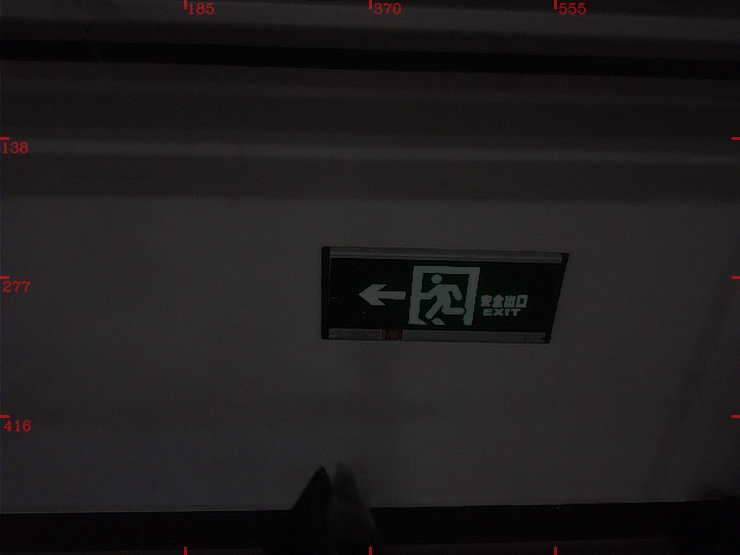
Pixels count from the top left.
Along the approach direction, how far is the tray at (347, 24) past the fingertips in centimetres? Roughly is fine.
33 centimeters

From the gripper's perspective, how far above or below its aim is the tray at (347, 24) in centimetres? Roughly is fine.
up 4 centimeters

